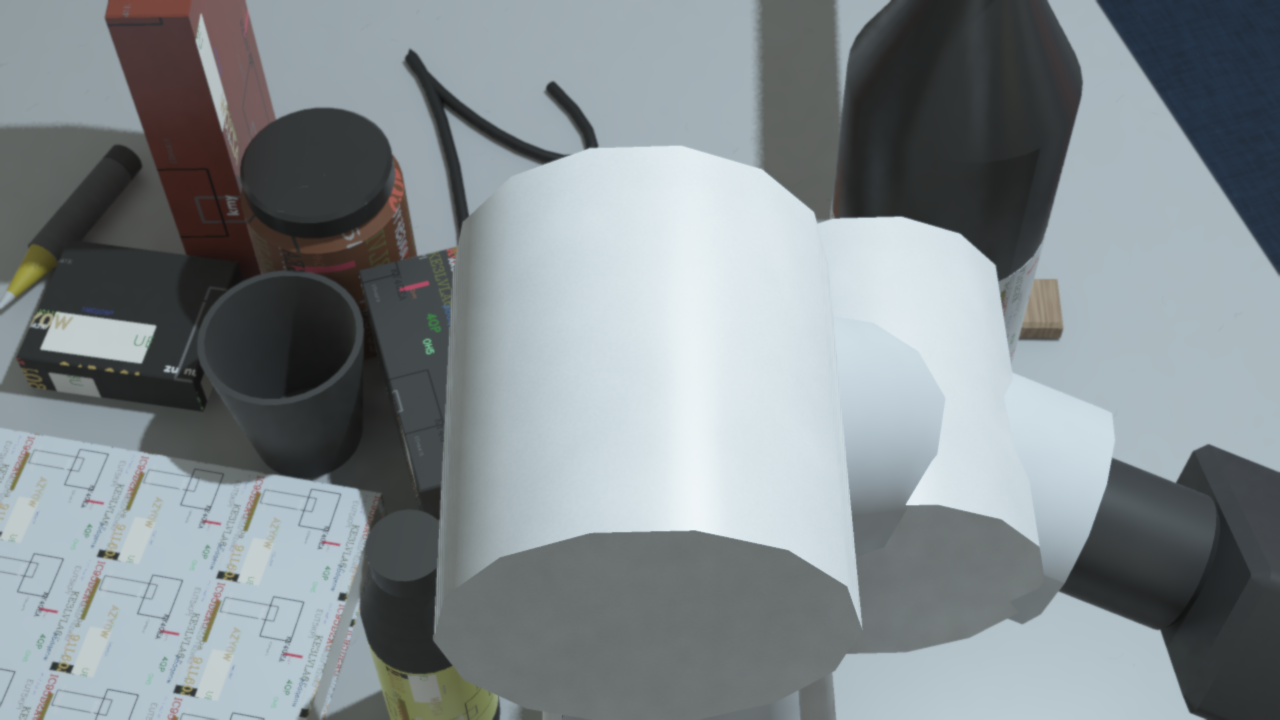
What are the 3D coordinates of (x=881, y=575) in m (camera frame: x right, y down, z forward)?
(0.077, 0.069, 0.594)

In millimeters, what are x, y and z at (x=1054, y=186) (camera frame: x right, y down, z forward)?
(160, -67, 719)

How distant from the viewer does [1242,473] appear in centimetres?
65.5

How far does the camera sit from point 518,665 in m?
0.459

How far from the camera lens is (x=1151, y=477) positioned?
0.624 metres

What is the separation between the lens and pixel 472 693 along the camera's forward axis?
29.60 inches

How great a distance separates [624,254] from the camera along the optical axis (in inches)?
17.69

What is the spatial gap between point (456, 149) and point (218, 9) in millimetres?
178

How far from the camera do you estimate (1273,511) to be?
62.9 centimetres

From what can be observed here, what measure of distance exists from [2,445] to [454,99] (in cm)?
30.1

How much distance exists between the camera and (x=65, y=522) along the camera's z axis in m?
0.834

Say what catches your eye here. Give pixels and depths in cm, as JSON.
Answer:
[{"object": "jar", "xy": [326, 200], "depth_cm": 82.7}, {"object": "cup", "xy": [287, 358], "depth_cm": 88.2}]

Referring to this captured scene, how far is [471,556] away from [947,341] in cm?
22.6

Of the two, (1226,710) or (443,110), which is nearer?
(1226,710)

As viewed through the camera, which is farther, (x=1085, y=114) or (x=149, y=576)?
(x=1085, y=114)

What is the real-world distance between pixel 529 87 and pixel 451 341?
21.52 inches

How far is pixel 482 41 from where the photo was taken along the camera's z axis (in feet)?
3.399

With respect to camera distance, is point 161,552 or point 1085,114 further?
point 1085,114
